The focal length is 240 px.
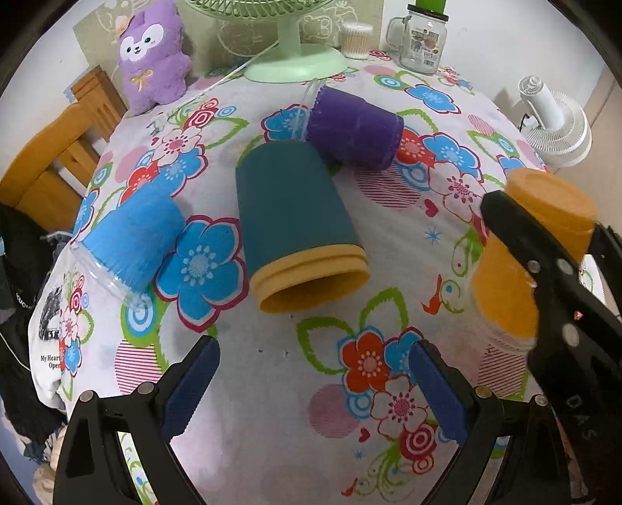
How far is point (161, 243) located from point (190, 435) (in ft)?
0.469

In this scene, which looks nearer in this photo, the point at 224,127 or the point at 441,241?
the point at 441,241

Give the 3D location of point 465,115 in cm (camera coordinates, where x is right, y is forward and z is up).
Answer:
(22.6, 25.8, 20.8)

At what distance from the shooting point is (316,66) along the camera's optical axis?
29.0 cm

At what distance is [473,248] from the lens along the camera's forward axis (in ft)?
0.557

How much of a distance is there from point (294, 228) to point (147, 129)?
0.343 m

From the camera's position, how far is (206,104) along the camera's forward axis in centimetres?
28.1

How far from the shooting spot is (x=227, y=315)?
15.6cm

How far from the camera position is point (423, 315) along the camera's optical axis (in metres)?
0.150

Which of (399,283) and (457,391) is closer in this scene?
(457,391)

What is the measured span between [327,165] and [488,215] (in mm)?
152

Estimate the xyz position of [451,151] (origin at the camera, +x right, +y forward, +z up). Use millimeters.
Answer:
(156, 220, 117)

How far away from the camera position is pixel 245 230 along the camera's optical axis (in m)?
0.133

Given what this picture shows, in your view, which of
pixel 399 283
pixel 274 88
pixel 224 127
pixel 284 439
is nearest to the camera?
pixel 284 439

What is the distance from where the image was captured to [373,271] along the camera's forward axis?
165 millimetres

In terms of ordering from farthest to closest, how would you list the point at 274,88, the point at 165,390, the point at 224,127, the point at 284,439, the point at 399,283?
the point at 274,88, the point at 224,127, the point at 399,283, the point at 284,439, the point at 165,390

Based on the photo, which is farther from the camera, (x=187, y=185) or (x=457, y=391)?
(x=187, y=185)

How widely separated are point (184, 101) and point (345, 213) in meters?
0.363

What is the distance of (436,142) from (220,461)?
1.174 feet

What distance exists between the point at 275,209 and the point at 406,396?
0.466 feet

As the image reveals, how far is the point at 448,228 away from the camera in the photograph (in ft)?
0.584

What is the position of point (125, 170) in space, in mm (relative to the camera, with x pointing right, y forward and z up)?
(-247, 236, 116)

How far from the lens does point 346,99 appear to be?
160mm
